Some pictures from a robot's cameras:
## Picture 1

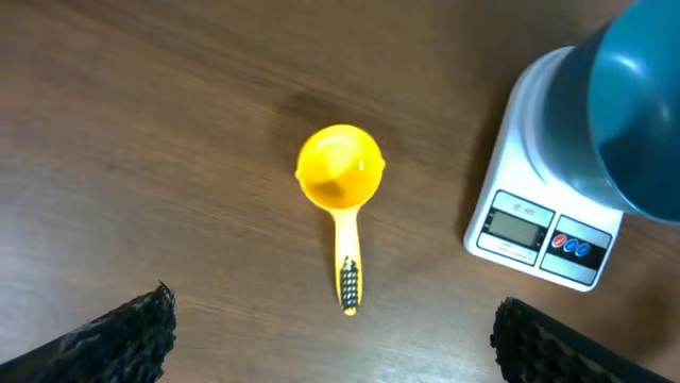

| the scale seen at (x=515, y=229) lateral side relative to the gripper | right |
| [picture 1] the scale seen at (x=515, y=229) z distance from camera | 313 millimeters |
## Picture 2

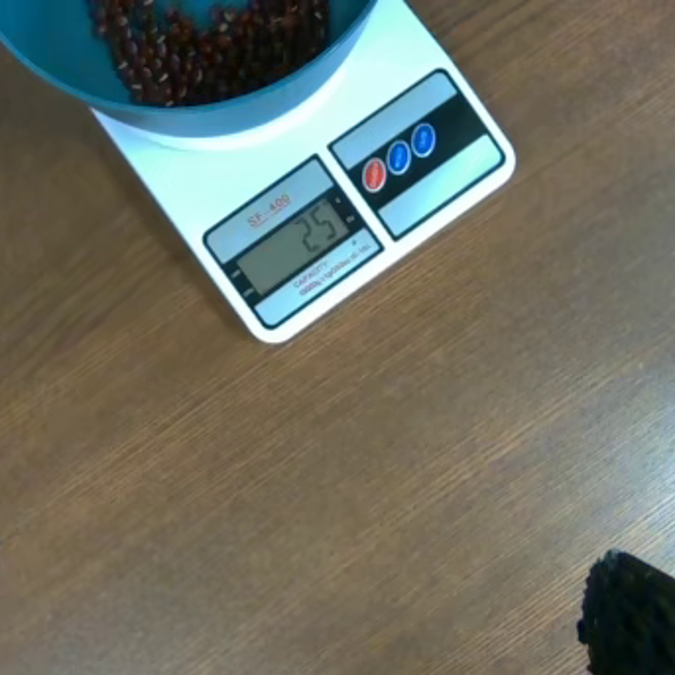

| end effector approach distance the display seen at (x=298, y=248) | 222 millimeters |
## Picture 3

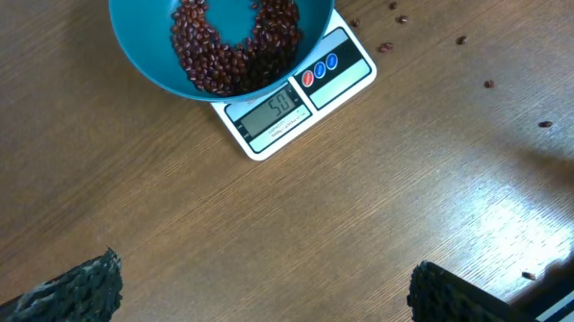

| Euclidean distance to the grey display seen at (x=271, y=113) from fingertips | 224 millimeters |
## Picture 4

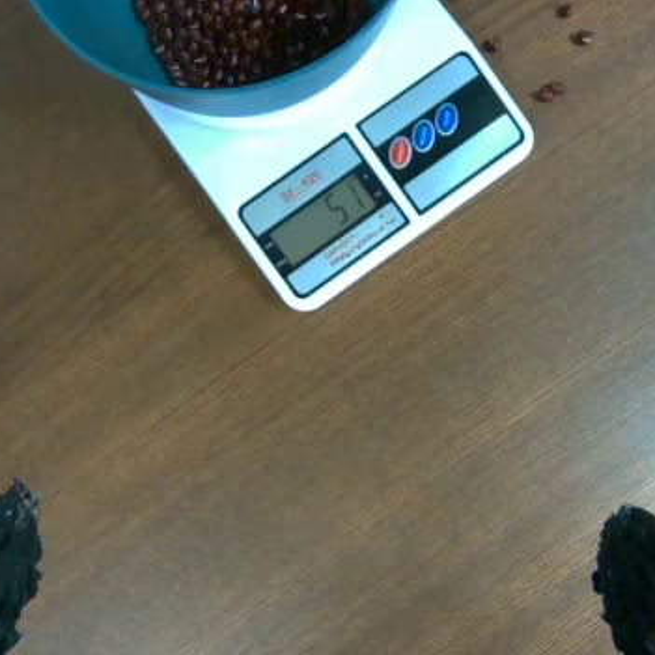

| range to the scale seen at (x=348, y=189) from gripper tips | 231 millimeters |
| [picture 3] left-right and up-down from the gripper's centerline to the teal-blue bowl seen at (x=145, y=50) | left by 111 millimeters, up by 43 millimeters |
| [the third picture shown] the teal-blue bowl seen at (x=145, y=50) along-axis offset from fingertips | 222 millimeters |
